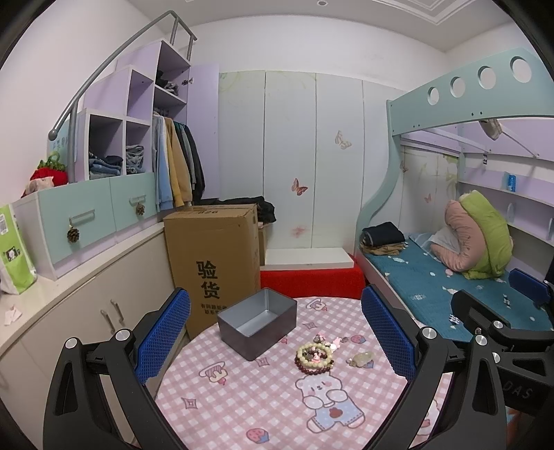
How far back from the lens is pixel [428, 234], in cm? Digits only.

157.9

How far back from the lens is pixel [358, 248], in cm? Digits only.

167.7

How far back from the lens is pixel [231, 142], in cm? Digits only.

153.8

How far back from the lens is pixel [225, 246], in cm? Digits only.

99.3

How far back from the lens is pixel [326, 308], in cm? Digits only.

49.8

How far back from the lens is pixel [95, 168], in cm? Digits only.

60.8

